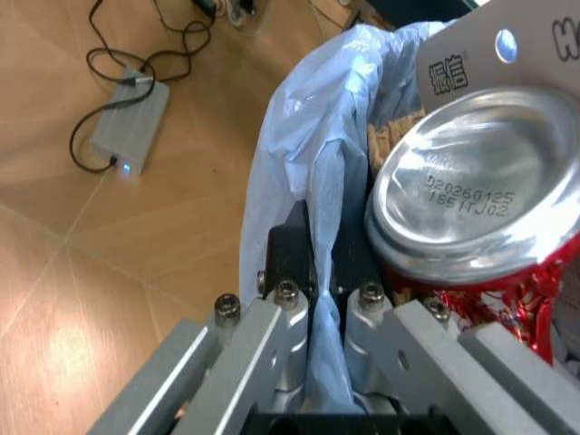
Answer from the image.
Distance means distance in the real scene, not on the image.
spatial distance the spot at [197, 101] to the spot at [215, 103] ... 6.7 cm
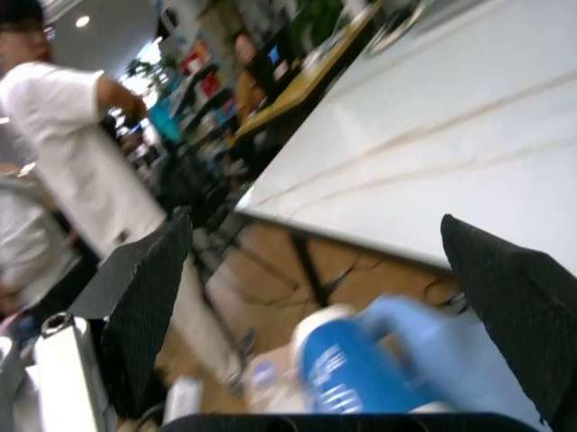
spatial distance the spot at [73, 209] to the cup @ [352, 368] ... 126.3 cm
